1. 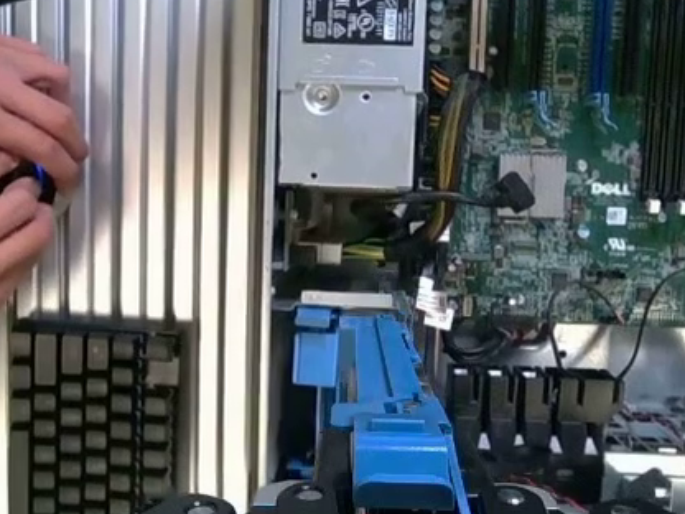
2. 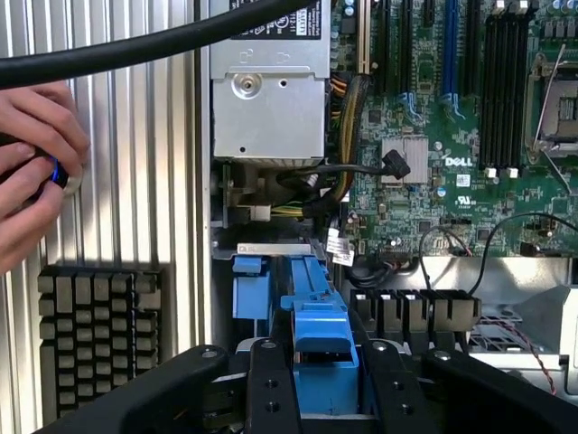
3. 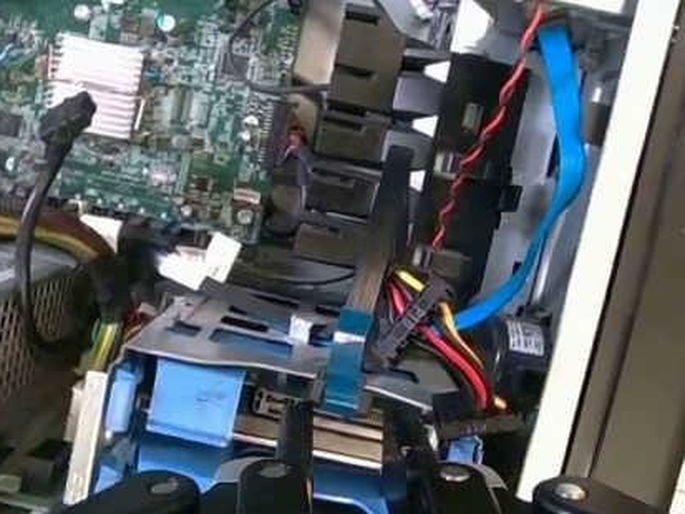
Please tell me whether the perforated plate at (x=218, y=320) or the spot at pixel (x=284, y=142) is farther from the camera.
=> The spot at pixel (x=284, y=142)
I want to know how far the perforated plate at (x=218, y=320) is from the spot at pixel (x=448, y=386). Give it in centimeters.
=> 9.0 cm
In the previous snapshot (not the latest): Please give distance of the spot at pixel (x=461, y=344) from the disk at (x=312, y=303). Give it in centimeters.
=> 20.5 cm
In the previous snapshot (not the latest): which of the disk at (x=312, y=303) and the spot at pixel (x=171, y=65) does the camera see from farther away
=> The spot at pixel (x=171, y=65)
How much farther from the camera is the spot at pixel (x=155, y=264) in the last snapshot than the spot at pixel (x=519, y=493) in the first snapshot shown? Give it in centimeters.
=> 16.6 cm
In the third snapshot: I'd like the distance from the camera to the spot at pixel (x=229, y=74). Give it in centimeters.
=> 32.2 cm
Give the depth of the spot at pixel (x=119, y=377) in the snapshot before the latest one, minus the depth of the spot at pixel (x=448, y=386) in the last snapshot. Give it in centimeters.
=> 12.9 cm
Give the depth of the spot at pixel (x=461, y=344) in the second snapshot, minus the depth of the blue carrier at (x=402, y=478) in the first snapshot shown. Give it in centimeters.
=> 17.0 cm
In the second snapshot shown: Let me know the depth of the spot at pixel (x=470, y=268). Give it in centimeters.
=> 36.1 cm
